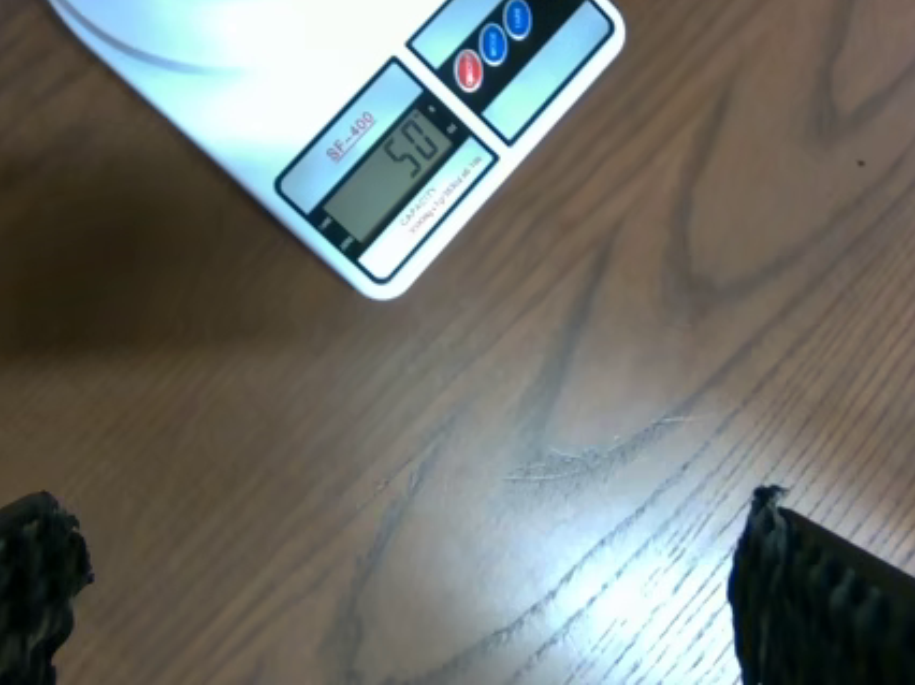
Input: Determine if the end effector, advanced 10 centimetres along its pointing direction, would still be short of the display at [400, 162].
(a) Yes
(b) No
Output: (a)
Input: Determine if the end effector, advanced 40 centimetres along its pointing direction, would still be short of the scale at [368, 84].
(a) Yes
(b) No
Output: (b)
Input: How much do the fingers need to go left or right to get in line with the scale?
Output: 1.7 centimetres to the left
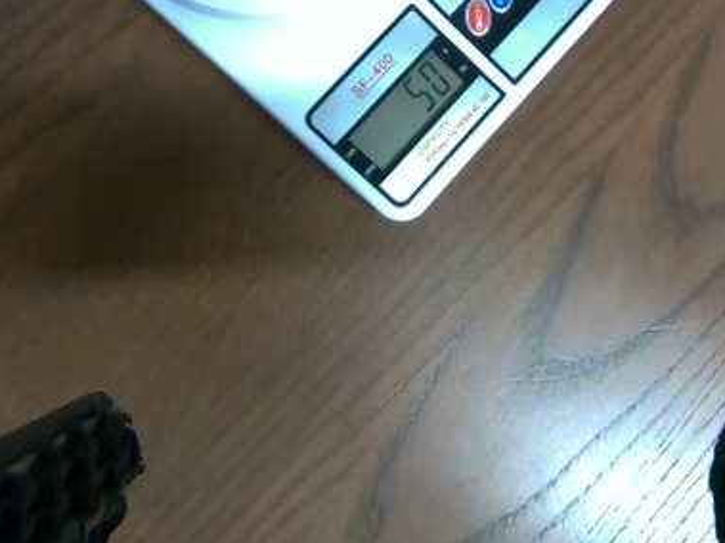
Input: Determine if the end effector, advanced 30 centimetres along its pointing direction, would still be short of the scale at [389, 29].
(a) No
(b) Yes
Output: (a)
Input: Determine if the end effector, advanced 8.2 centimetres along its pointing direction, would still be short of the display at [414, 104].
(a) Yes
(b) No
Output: (a)
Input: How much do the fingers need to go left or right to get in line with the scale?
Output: 1.7 centimetres to the left
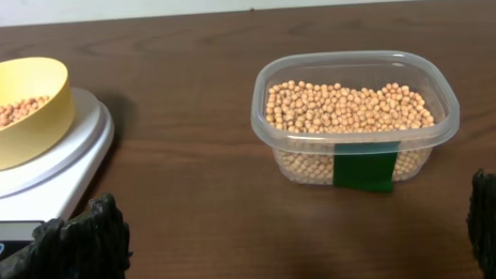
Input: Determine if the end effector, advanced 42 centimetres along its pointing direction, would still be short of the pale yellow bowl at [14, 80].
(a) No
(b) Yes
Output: (a)
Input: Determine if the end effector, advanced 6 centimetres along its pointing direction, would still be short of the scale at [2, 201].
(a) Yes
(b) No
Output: (a)
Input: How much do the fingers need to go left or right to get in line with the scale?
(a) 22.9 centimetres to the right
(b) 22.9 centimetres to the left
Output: (b)
